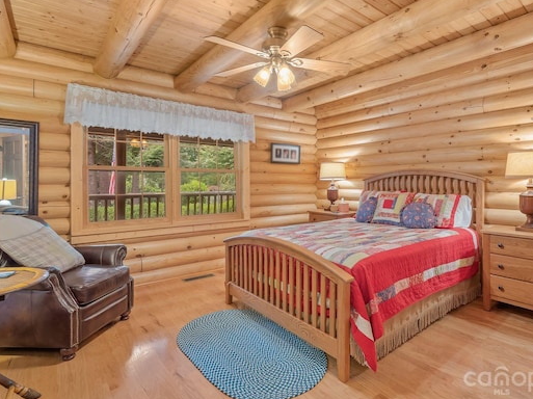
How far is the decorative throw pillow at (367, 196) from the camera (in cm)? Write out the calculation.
Endpoints: (358, 201), (380, 192)
Real size ~ 31.4 cm
Apparent size = sqrt((380 - 358)**2 + (201 - 192)**2) = 24 px
Focal length ~ 320 px
Distance from the camera = focal length * real size / apparent size = 320 * 31.4 / 24 = 418.7 cm
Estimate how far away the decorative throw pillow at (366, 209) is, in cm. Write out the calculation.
Endpoints: (370, 196), (362, 222)
Real size ~ 35.3 cm
Apparent size = sqrt((370 - 362)**2 + (222 - 196)**2) = 27 px
Distance from the camera = focal length * real size / apparent size = 320 * 35.3 / 27 = 418.4 cm
